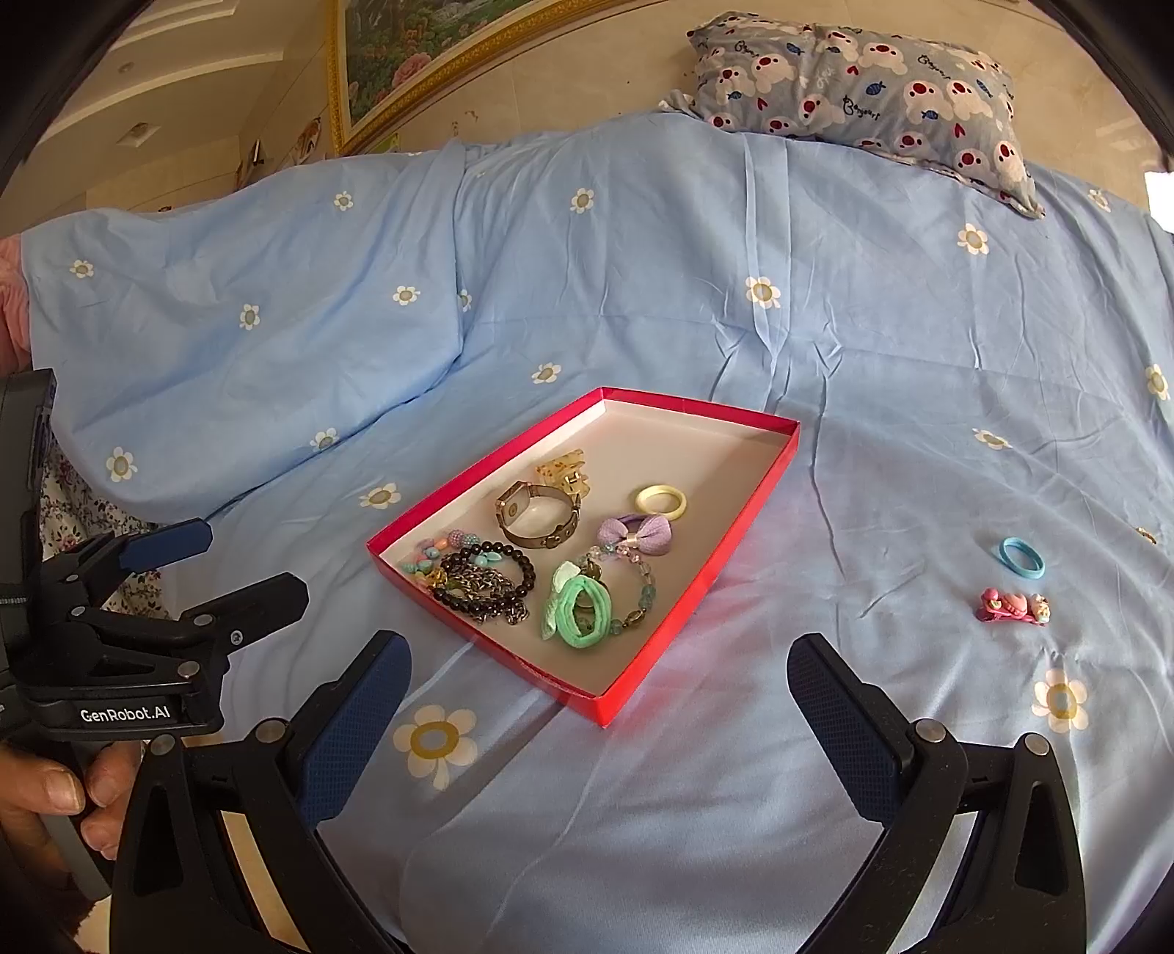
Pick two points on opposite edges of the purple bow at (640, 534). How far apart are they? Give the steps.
Real span ≈ 4.7 cm
Edges: (598, 533), (670, 535)
Apparent span = √((670 − 598)² + (535 − 533)²) = 72 px
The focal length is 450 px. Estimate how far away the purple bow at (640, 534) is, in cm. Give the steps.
Depth = focal length × real span ÷ apparent span = 450 × 4.7 ÷ 72 = 29.4 cm
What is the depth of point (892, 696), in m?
0.165
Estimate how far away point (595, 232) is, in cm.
59.6
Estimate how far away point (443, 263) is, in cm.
74.5
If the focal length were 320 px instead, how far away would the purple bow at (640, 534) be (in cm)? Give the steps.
Depth = focal length × real span ÷ apparent span = 320 × 4.7 ÷ 72 = 20.9 cm
